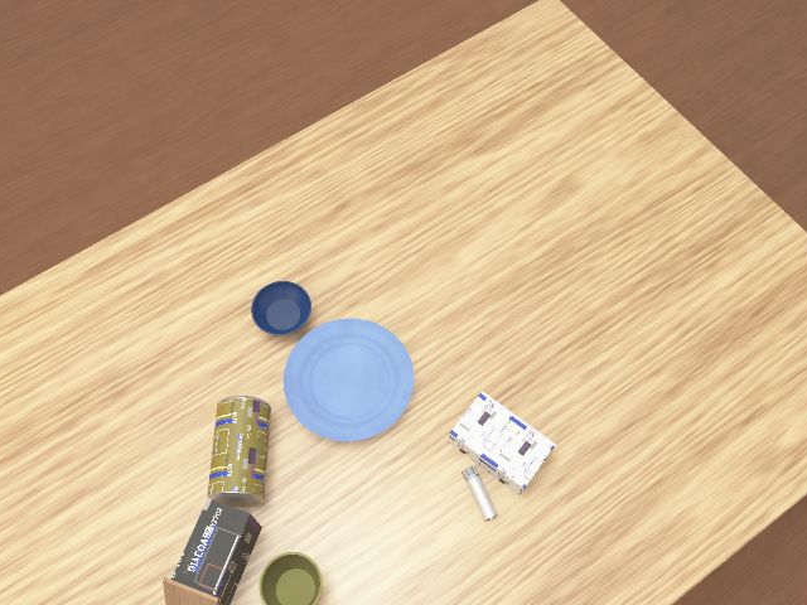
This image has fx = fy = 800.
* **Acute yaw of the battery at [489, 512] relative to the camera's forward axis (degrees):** 24
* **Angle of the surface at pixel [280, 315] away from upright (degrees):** 90
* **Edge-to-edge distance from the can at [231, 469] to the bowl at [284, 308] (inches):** 3.7
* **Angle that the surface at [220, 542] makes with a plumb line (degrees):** 90
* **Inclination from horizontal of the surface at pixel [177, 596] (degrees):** 67
